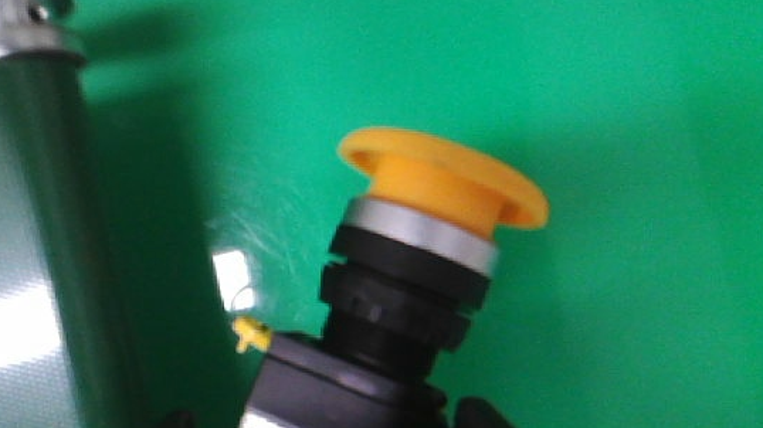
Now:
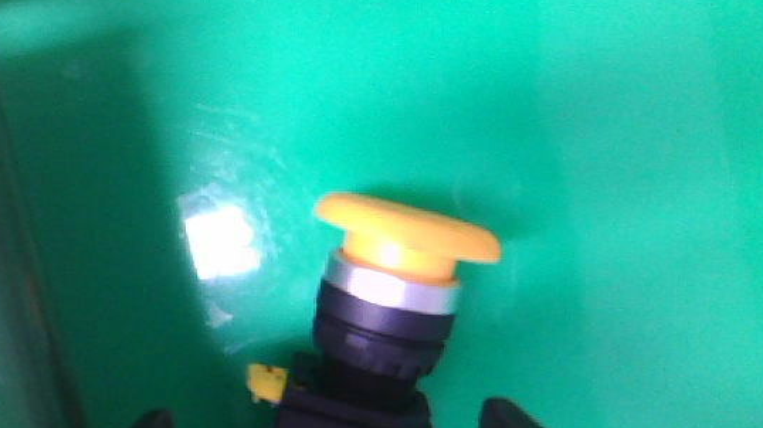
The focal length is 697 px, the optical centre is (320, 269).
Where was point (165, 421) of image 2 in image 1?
on the gripper
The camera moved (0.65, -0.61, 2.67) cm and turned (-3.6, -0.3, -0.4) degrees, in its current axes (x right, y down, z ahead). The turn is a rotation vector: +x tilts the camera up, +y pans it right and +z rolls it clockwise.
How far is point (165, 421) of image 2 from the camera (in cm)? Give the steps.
Same point in image 1: it moves with the camera, so can't triangulate
Depth: about 10.9 cm
